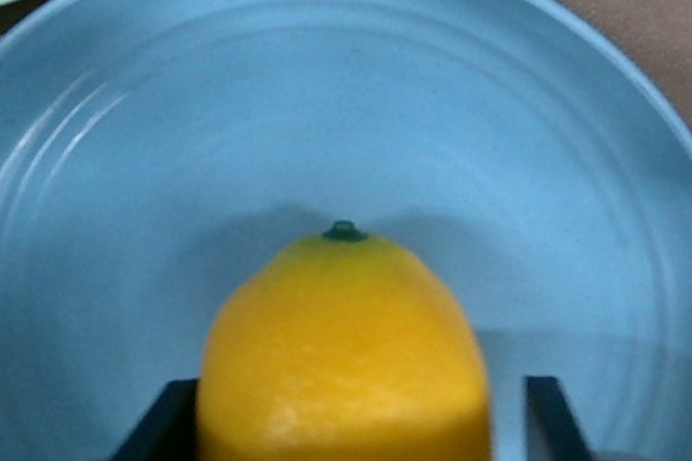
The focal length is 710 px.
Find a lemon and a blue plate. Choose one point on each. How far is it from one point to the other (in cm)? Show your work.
Lemon: at (343, 403), depth ≈ 11.4 cm
Blue plate: at (230, 93), depth ≈ 16.0 cm
Gap across the image ≈ 6.1 cm
Depth gap = 16.0 - 11.4 = 4.6 cm
Total distance = √(gap across the image² + depth gap²) = √(6.1² + 4.6²) = 7.6 cm
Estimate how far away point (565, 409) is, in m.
0.136
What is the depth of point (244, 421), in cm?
11.7
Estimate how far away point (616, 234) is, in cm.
15.9
